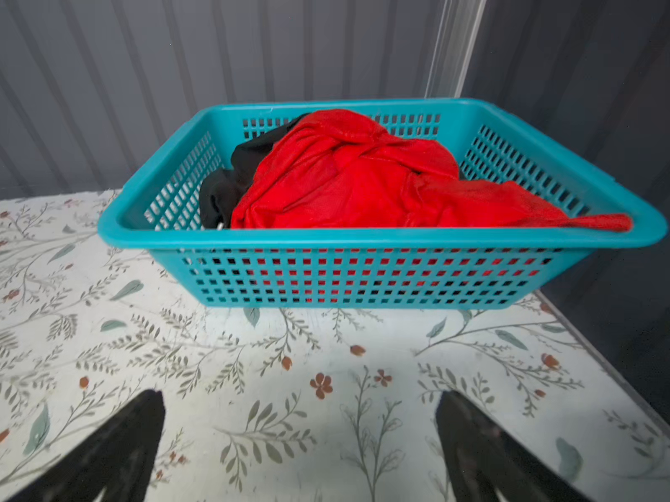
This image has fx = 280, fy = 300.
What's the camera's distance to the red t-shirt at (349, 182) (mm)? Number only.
290

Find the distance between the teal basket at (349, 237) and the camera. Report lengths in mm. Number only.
164

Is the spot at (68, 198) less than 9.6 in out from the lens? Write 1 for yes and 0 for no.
0

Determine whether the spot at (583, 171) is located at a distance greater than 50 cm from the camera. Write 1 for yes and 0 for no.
0

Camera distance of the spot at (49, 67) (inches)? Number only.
12.2

